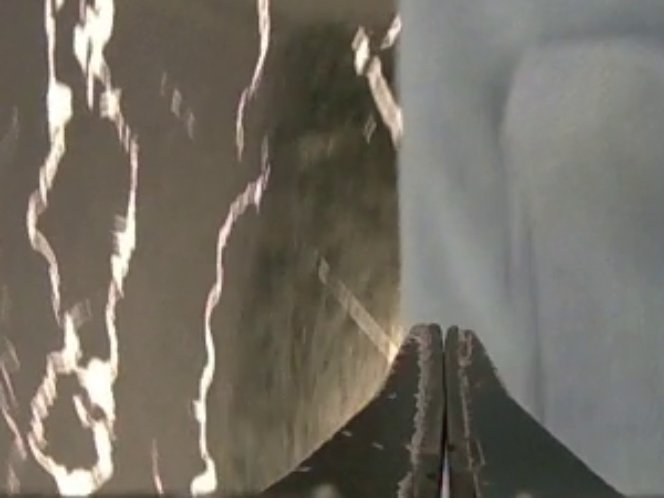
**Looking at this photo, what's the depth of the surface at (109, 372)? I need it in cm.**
22 cm

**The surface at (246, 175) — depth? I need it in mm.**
201 mm

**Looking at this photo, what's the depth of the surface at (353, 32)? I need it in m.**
0.19 m

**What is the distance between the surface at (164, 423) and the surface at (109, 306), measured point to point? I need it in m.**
0.03 m

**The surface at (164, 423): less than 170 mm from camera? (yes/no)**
no

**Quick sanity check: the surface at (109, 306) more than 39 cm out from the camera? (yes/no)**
no

